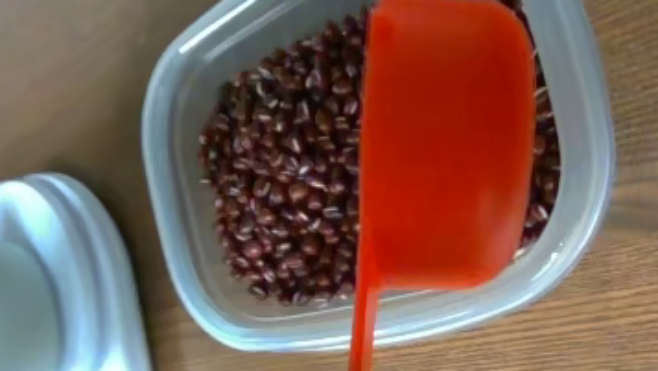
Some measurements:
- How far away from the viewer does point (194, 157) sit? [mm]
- about 238mm
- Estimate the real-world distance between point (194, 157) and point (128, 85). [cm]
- about 15.4cm
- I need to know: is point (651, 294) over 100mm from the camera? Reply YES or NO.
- YES
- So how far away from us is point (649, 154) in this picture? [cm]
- about 19.0cm
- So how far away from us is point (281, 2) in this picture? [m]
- about 0.198m
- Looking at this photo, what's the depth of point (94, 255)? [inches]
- about 13.8in
